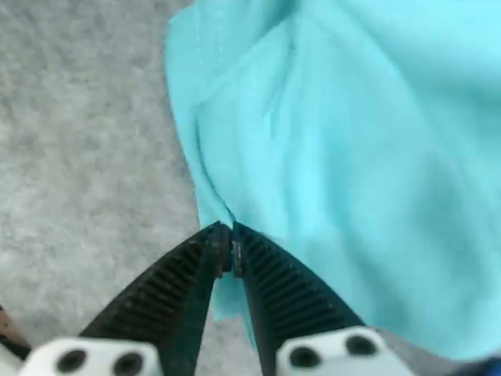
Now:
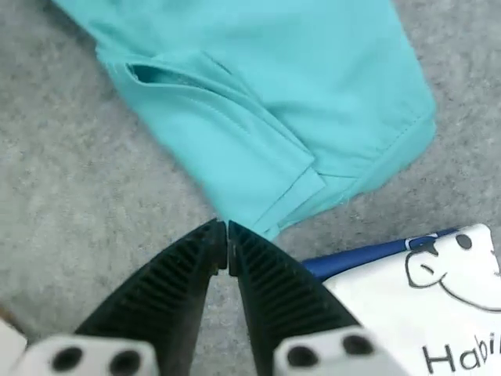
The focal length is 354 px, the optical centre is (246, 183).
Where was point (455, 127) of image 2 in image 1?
out of view
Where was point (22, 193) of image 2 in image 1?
[76, 175]
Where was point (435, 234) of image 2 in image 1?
out of view
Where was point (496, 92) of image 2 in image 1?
out of view
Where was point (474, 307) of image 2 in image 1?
out of view
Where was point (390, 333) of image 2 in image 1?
out of view
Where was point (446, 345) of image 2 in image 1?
out of view
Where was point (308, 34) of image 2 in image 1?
out of view
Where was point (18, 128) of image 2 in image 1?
[96, 61]
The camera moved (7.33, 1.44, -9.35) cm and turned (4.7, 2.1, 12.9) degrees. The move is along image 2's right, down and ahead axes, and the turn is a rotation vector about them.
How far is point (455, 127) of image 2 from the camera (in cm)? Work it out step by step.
Same point in image 1: out of view, so can't triangulate
Estimated depth: about 22.9 cm
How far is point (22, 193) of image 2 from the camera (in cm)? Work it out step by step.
Same point in image 1: (76, 175)
Lens distortion: small
With the camera's turn undone = (76, 175) rotated by (-4.7, -2.1, -12.9) degrees = (65, 245)
Shift in y = 245 - 193 = 52 px
Pixels from centre = 245 - 183 = 62 px
Depth = (focal length * move down - pixels from centre * move ahead) / shift = (354 * 1.44 - 62 * (-9.35)) / 52 = (509.76 - (-579.7)) / 52 = 1089.46 / 52 = 21.0 cm
